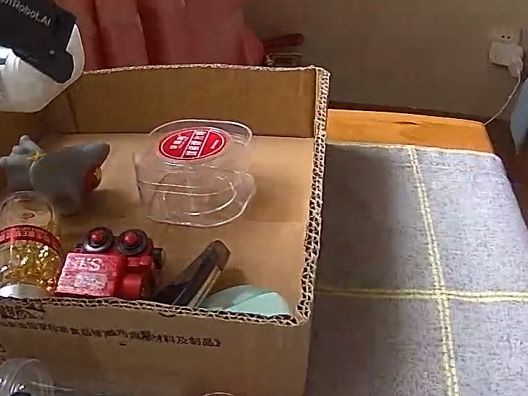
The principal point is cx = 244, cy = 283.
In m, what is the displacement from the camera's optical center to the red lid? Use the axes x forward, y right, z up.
0.332, -0.013, 0.065
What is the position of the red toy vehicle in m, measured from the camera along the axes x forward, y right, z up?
0.290, -0.058, 0.006
